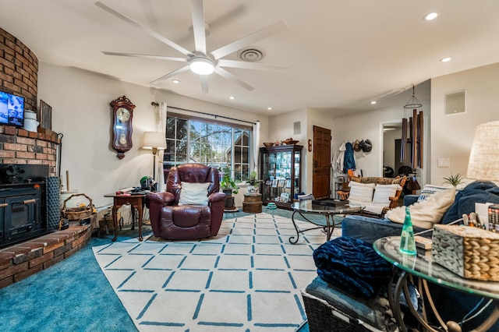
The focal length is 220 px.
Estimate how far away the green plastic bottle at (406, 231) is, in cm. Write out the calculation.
Edge pixels: (406, 206), (411, 255)
Physical size: about 22.8 cm
Apparent size = sqrt((411 - 406)^2 + (255 - 206)^2) = 49 px
Depth = focal length * physical size / apparent size = 220 * 22.8 / 49 = 102.4 cm
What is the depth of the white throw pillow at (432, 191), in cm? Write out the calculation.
Edge pixels: (417, 201), (449, 187)
Physical size: about 43.4 cm
Apparent size = sqrt((449 - 417)^2 + (201 - 187)^2) = 35 px
Depth = focal length * physical size / apparent size = 220 * 43.4 / 35 = 272.8 cm
